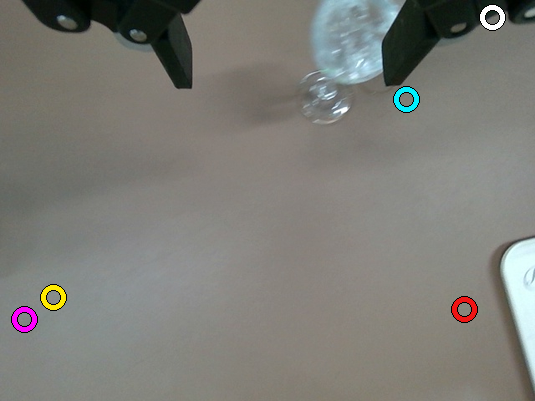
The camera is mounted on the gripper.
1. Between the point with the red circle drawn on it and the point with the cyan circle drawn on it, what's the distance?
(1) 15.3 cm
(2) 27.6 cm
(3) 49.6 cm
2
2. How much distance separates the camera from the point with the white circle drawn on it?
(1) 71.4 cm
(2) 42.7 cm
2
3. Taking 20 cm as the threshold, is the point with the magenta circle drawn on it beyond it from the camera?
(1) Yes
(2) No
1
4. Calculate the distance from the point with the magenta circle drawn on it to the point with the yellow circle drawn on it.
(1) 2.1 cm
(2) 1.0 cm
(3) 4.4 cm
3
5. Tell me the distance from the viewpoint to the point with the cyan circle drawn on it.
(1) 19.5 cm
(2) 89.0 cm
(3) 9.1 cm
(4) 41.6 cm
4
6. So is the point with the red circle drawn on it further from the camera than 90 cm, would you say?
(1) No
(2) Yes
1
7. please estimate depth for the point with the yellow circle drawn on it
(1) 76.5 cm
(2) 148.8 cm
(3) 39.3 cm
3
